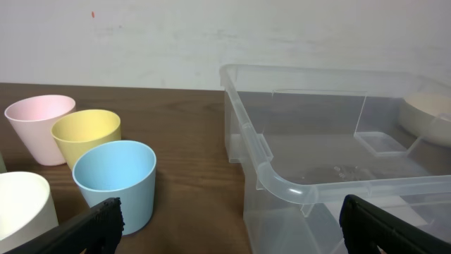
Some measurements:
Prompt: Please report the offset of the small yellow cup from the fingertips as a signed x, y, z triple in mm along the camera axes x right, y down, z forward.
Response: (-191, -33, 218)

